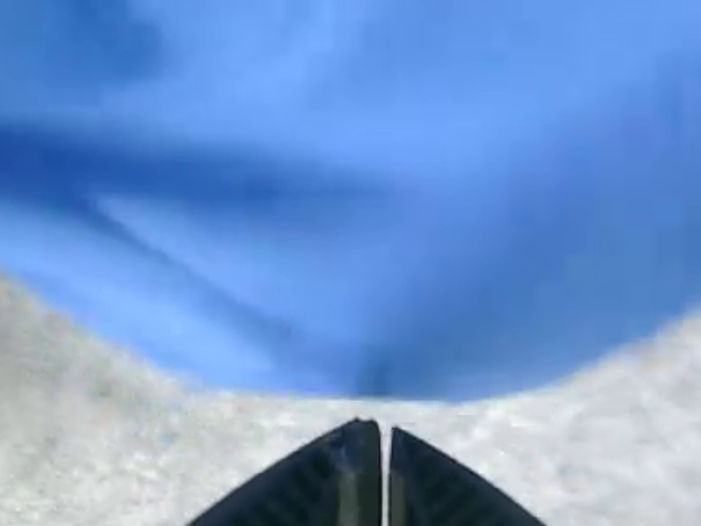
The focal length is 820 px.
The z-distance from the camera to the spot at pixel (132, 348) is 171 millimetres.
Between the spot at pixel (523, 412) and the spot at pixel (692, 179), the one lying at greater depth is the spot at pixel (523, 412).
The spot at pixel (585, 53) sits 118 millimetres from the camera.
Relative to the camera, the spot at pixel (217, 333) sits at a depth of 165 millimetres.
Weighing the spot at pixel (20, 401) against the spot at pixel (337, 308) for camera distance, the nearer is the spot at pixel (337, 308).
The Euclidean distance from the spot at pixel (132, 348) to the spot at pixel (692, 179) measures 112 millimetres.
